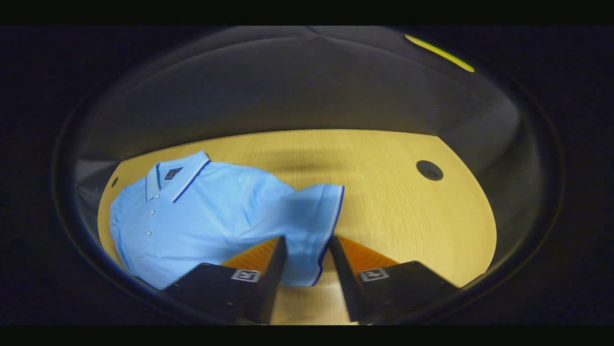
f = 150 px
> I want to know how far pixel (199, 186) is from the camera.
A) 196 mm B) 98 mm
A
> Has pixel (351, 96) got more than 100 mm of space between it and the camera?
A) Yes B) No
A
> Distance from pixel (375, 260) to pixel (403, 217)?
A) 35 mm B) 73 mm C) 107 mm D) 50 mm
C
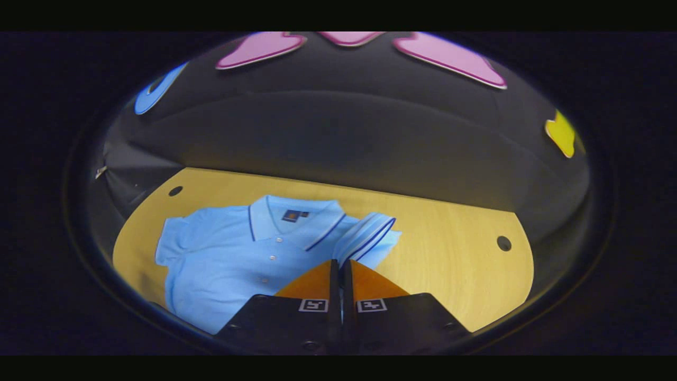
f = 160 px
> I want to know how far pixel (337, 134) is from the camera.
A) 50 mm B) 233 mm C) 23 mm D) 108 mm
B
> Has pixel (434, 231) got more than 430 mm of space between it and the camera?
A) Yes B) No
B
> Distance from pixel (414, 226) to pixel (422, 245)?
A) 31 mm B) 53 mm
B
